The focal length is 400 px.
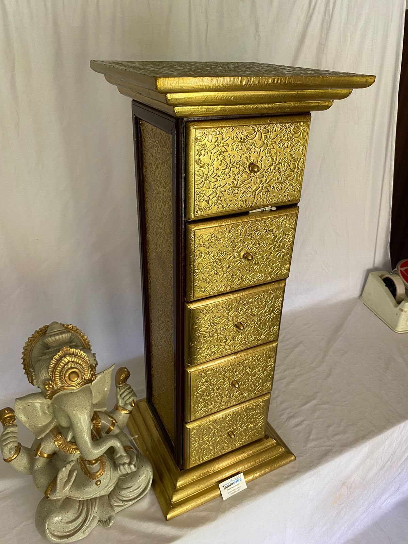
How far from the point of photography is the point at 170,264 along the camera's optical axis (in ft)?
2.81

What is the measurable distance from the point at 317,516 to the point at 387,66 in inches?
60.7

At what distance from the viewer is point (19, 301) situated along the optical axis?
1.28 m

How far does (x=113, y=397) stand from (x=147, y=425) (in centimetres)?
22

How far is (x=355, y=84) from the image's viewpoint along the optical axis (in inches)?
28.0

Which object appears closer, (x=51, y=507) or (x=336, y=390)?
(x=51, y=507)

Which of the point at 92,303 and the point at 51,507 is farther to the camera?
the point at 92,303

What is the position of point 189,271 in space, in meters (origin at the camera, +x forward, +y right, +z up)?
(0.78, -0.03, 0.00)

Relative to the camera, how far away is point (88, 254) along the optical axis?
132 centimetres

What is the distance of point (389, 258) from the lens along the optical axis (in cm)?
197

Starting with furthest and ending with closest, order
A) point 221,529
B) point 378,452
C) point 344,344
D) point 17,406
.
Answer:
point 344,344 > point 378,452 > point 221,529 > point 17,406

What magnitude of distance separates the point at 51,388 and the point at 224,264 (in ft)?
1.39

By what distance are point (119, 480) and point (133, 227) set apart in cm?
75

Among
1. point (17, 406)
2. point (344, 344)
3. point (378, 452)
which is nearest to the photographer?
point (17, 406)

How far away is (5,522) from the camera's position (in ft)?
3.29

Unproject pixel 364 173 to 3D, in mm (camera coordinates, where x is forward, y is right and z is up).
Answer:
(1687, 669, 410)

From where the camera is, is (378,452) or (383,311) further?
(383,311)

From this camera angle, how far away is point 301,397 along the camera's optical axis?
1387mm

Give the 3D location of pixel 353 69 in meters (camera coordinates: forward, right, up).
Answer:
(1.45, 0.53, 0.73)

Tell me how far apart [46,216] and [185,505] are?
0.88m

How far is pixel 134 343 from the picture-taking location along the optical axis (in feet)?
5.08

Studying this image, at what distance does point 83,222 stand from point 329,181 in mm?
985

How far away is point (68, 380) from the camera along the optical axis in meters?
0.80
